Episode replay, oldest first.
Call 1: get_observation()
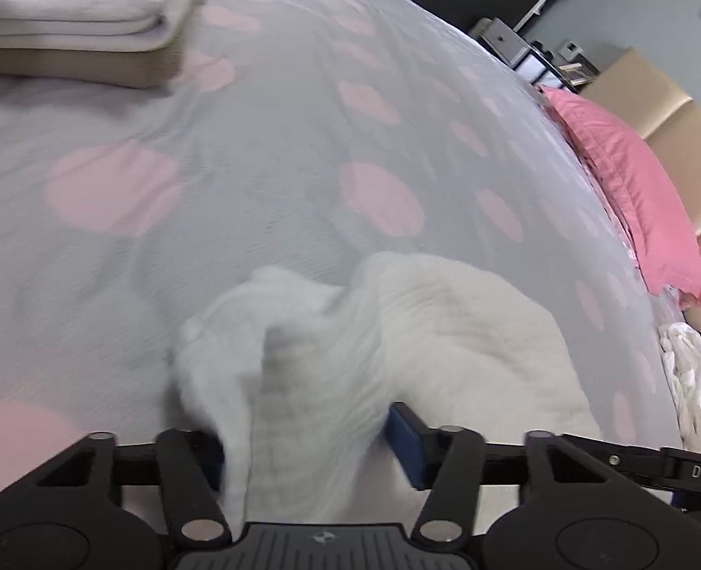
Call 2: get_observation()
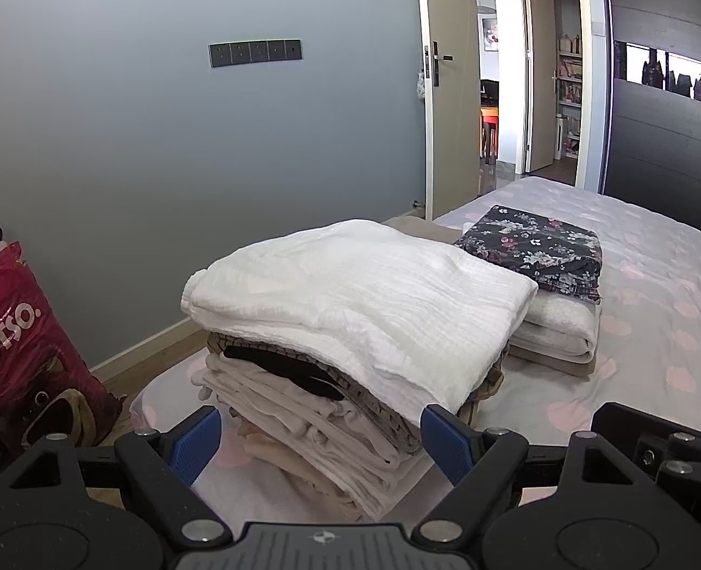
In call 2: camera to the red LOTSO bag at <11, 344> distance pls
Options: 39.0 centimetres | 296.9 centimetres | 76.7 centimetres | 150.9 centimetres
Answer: 76.7 centimetres
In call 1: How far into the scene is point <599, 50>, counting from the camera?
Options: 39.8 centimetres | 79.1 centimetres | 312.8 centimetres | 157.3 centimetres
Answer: 157.3 centimetres
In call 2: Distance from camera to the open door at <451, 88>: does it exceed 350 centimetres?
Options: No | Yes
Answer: No
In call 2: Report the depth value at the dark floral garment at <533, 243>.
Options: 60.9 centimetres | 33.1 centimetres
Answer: 60.9 centimetres
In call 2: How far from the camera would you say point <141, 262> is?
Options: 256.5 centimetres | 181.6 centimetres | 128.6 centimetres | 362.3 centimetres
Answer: 128.6 centimetres
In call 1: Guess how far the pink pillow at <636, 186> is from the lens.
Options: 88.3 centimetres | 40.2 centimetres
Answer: 88.3 centimetres
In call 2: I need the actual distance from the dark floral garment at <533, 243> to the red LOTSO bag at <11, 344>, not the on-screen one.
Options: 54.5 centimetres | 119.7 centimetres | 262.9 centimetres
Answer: 119.7 centimetres
